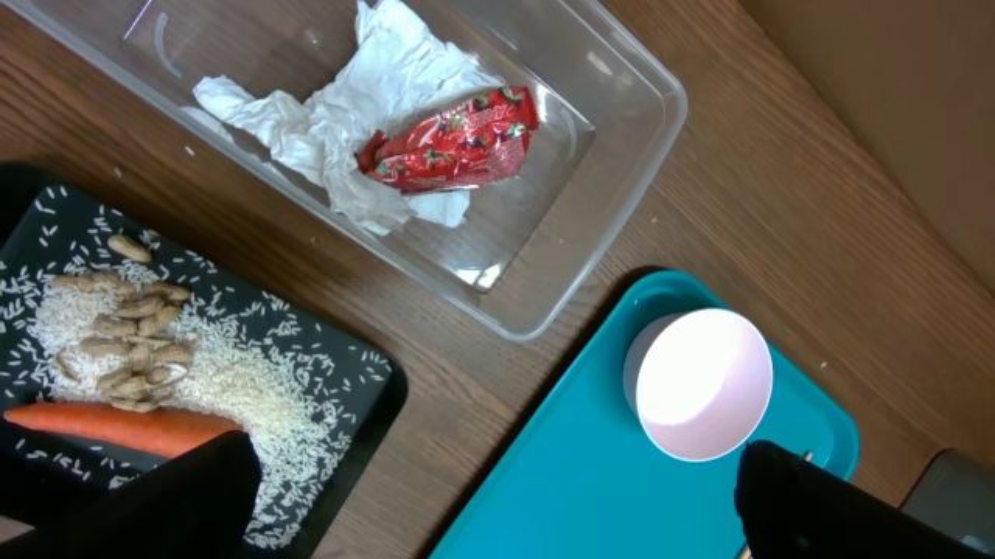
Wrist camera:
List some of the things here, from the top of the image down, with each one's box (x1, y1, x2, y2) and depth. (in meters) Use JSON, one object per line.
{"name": "clear plastic container", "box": [5, 0, 687, 340], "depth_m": 0.362}
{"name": "white crumpled tissue", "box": [194, 0, 504, 234], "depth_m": 0.327}
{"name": "red snack wrapper", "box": [356, 87, 538, 194], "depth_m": 0.313}
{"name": "black tray", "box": [0, 163, 407, 559], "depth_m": 0.371}
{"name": "peanut", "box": [107, 234, 152, 262], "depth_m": 0.314}
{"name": "blue tray", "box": [432, 272, 858, 559], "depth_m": 0.422}
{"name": "peanut", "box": [90, 272, 137, 295], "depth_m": 0.315}
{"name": "peanut", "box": [50, 275, 95, 292], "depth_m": 0.312}
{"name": "peanut", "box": [143, 283, 191, 303], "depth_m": 0.326}
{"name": "peanut", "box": [115, 297, 165, 318], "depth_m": 0.318}
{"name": "peanut", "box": [138, 306, 180, 337], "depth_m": 0.318}
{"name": "pink cup", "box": [623, 309, 773, 461], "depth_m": 0.421}
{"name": "peanut", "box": [93, 315, 138, 337], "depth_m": 0.315}
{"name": "peanut", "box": [79, 337, 132, 357], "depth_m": 0.314}
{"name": "peanut", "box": [154, 343, 193, 366], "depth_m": 0.327}
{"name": "peanut", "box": [127, 345, 154, 370], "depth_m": 0.320}
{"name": "peanut", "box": [96, 366, 132, 393], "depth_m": 0.317}
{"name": "peanut", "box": [110, 398, 160, 413], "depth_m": 0.320}
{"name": "orange carrot", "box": [3, 402, 241, 458], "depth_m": 0.321}

